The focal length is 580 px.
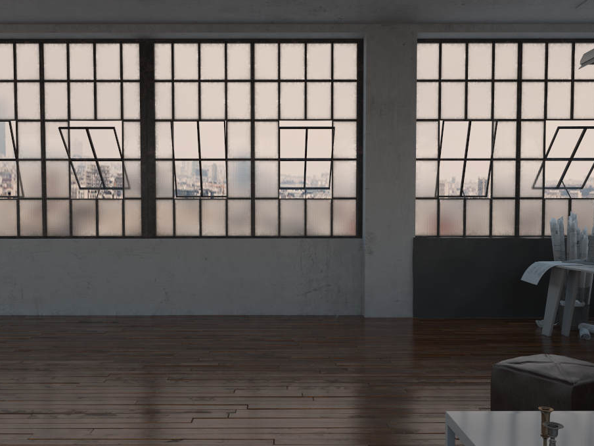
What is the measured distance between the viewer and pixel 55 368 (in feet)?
14.0

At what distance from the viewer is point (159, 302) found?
668cm

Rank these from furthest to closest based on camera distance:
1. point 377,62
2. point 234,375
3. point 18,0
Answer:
point 377,62 > point 18,0 > point 234,375

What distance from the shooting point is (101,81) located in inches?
265

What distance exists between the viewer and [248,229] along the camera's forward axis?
678 cm

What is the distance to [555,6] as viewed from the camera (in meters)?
6.07

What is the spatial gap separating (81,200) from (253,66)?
8.28ft

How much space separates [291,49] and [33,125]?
311cm

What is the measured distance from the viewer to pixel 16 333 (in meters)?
5.58

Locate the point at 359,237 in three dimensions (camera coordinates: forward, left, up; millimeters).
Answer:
(6788, -721, -173)

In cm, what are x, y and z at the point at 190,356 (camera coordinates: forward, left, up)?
(465, 86, -108)

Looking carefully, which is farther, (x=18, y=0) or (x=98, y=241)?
(x=98, y=241)

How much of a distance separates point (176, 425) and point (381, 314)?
3848 millimetres

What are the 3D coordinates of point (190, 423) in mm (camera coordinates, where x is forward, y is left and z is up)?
(3107, 576, -1089)

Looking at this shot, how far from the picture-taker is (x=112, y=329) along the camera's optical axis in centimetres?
579

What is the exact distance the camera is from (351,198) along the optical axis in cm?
680

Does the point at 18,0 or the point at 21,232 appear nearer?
the point at 18,0

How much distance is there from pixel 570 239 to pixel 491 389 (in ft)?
12.9

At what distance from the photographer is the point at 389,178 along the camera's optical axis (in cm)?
657

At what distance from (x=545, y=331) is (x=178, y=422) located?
3.89 metres

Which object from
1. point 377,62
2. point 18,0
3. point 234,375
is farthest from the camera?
point 377,62

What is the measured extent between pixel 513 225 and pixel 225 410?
4.71m
